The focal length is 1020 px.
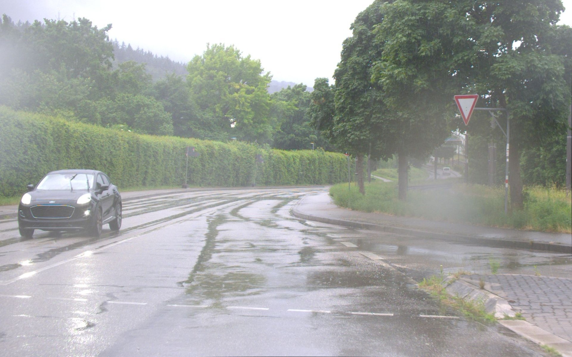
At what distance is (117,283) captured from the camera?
13.5m

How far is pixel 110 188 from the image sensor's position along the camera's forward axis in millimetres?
24183

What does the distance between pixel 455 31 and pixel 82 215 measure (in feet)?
34.3

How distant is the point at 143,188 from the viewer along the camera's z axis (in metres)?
66.7

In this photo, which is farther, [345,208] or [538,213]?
[345,208]

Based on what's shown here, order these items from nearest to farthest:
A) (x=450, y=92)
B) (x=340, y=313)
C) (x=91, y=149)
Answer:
(x=340, y=313), (x=450, y=92), (x=91, y=149)

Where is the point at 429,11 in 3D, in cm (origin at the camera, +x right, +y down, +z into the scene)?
(377, -421, 2643)

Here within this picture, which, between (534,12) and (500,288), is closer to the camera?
(500,288)

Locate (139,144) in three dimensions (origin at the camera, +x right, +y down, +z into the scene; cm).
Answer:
(-995, -212, 7036)

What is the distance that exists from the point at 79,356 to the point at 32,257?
927 centimetres

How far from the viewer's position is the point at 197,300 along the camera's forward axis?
39.5 ft

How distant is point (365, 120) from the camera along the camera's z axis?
1456 inches

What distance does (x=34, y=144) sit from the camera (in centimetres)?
4672

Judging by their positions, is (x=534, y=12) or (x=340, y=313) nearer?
(x=340, y=313)

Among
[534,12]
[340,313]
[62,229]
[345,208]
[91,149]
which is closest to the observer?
[340,313]

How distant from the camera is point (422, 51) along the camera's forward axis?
1039 inches

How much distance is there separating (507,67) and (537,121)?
171cm

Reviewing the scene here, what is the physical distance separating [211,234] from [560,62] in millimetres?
9560

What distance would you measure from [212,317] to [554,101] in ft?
57.1

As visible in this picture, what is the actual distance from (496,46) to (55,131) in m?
29.3

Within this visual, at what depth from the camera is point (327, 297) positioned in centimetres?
1234

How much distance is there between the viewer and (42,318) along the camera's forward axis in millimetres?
10171

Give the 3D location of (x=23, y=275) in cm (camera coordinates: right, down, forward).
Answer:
(-358, 137, 1406)
